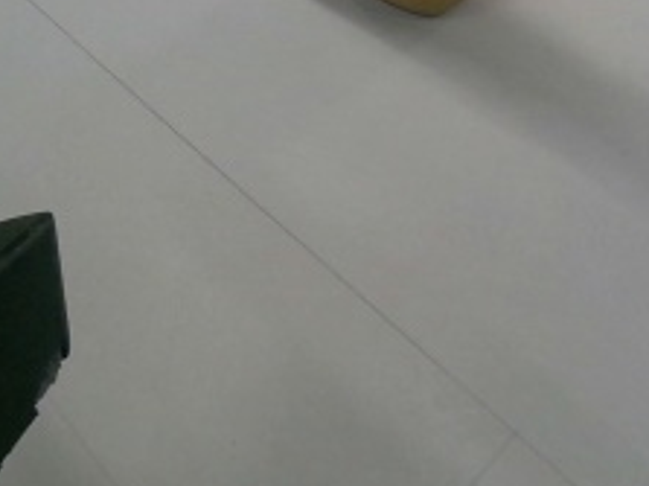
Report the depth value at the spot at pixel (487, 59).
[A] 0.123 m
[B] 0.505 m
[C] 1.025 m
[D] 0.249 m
D
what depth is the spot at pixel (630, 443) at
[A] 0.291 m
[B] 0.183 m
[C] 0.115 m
B
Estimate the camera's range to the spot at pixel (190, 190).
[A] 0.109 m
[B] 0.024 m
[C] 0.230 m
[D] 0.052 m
C
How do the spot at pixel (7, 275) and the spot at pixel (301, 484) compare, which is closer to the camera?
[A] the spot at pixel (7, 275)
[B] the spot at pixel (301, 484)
A
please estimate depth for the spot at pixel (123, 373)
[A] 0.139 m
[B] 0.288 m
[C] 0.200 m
C
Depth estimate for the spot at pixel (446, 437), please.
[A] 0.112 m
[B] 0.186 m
B
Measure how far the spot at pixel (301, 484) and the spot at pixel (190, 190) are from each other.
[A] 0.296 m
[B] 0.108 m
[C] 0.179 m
B
